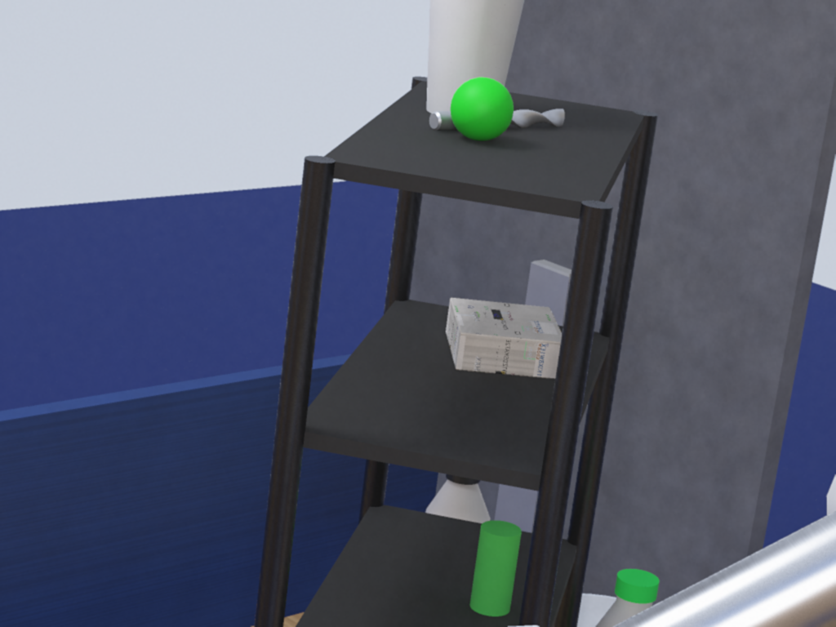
[request] Straight-line distance, the surface at column 530, row 126 to the cylinder at pixel column 495, row 567?
[reply] Approximately 1.0 feet.
[request] distance from camera to the ball at pixel column 482, row 108?
[reply] Depth: 4.0 feet.
[request] Looking at this photo, what's the depth of the box at pixel column 503, row 338?
[reply] About 4.4 feet from the camera.
[request] The box at pixel column 503, row 338 to the surface at column 611, row 603, how far?
[reply] Looks like 1.5 feet.
[request] Which one is closer to the lens, the surface at column 28, row 336 or the cylinder at pixel column 495, row 567, in this image?
[reply] The cylinder at pixel column 495, row 567 is in front.
[request] Does the surface at column 611, row 603 sit beyond the 3 feet mark from the camera? Yes or no?
[reply] yes
[request] In this picture, how far from the camera is the surface at column 647, row 602?
[reply] Roughly 4.6 feet from the viewpoint.
[request] Estimate depth: the surface at column 23, row 210.
[reply] 20.8 feet from the camera.
